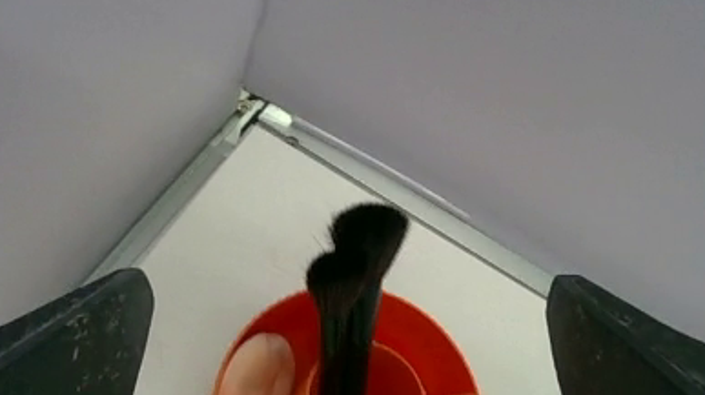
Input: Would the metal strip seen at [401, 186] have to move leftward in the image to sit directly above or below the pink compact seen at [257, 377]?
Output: yes
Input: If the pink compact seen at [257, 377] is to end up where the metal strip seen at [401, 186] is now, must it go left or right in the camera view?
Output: right
